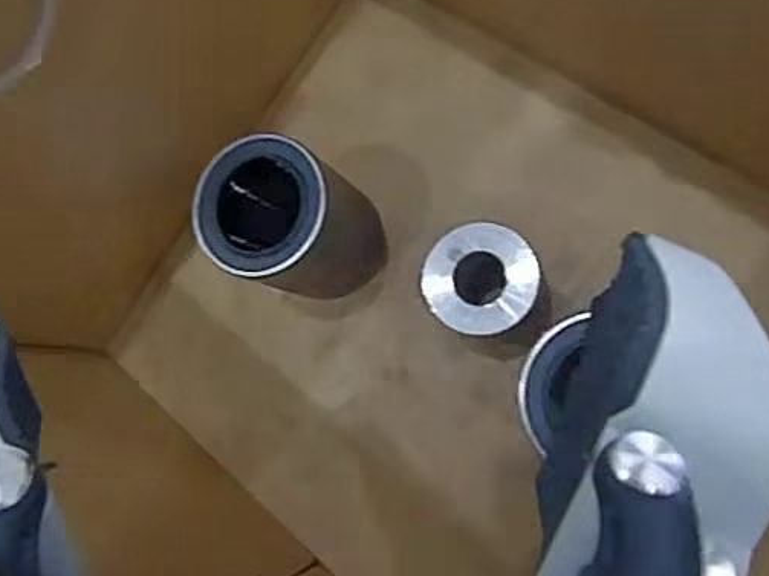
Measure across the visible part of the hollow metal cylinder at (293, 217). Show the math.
True size ≈ 4.7 cm
Opposite edges: (245, 278), (332, 169)
Size in pixels = √((332 − 245)² + (278 − 169)²) = 139 px
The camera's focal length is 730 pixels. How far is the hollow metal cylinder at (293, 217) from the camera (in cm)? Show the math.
Depth = focal length × true size ÷ size in pixels = 730 × 4.7 ÷ 139 = 24.7 cm
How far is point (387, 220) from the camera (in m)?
0.307
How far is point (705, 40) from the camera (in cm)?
19.1
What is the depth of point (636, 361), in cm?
8.6
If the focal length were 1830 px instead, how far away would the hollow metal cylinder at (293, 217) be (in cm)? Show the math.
Depth = focal length × true size ÷ size in pixels = 1830 × 4.7 ÷ 139 = 61.9 cm
